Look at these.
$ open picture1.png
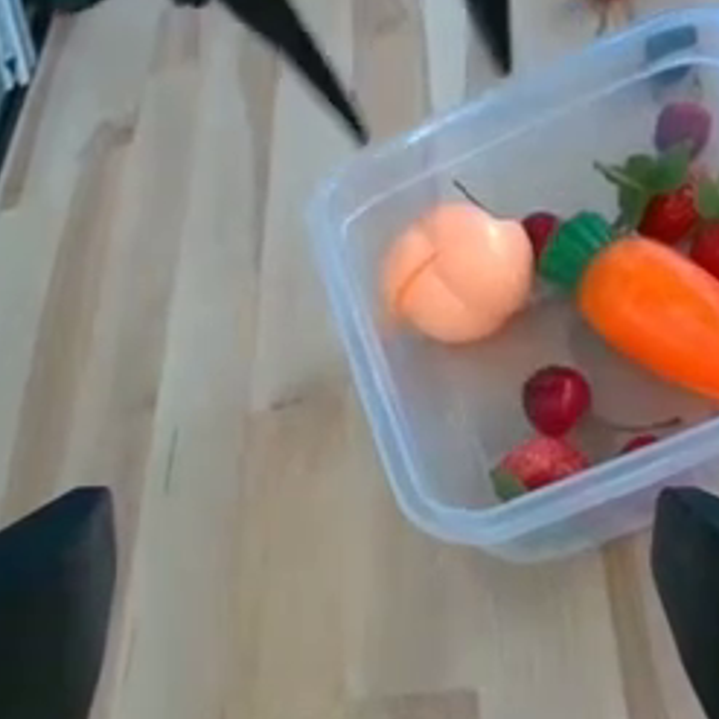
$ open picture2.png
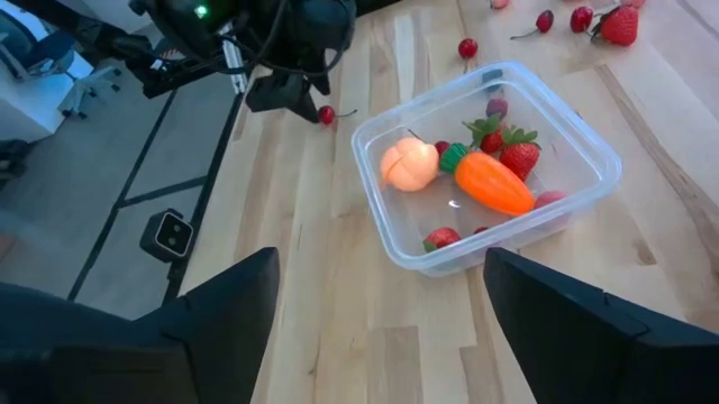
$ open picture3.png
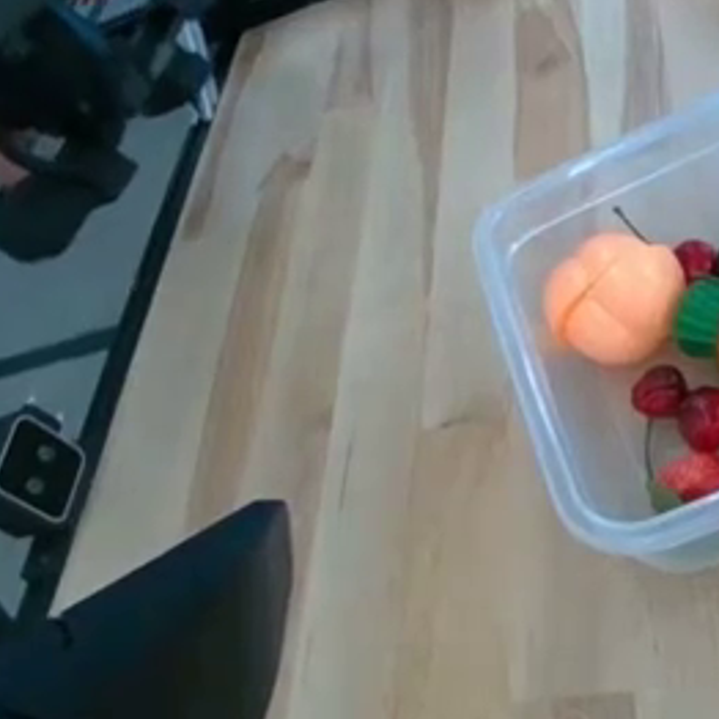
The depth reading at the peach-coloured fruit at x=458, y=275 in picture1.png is 13.3 in.
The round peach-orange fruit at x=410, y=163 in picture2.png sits 13.2 in from the camera.
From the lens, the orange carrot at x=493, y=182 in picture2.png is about 11.8 in away.
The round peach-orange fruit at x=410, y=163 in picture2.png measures 2.1 in across.
